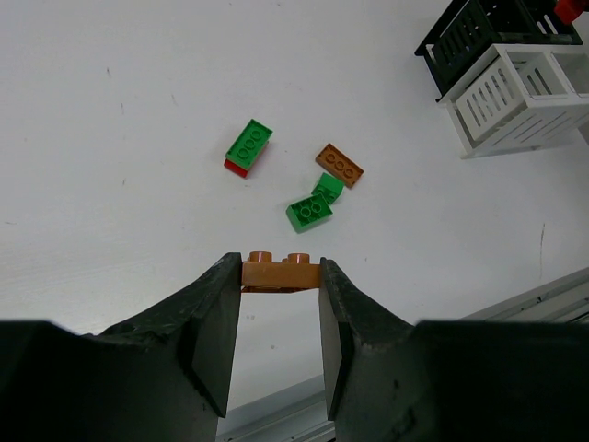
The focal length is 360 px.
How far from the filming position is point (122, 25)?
19.16 inches

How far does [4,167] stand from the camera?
382mm

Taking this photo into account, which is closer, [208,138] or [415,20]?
[208,138]

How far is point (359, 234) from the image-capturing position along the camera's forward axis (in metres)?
0.474

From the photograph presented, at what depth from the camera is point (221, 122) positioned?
0.476 meters

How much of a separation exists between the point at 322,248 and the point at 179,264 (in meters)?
0.171

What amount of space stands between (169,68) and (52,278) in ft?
0.987

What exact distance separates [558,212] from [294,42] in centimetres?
51.3

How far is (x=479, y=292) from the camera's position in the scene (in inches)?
19.47

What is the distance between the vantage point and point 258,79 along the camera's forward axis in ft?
1.698

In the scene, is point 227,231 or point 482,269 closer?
point 227,231

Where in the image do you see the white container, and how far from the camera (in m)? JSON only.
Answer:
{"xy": [521, 92], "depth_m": 0.466}

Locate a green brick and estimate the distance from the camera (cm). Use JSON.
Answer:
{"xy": [314, 204], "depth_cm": 44.8}

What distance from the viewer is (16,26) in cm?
44.2

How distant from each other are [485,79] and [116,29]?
522 mm

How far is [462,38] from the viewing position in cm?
54.7

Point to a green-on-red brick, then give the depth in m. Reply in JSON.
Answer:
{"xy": [248, 148], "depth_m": 0.441}

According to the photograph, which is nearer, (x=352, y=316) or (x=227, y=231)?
(x=352, y=316)

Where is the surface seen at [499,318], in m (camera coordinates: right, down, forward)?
(0.282, 0.129, 0.493)

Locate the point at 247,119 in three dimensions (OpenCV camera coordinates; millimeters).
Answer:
(-64, -142, 488)

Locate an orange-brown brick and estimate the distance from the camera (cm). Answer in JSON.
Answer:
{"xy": [340, 164], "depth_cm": 49.7}
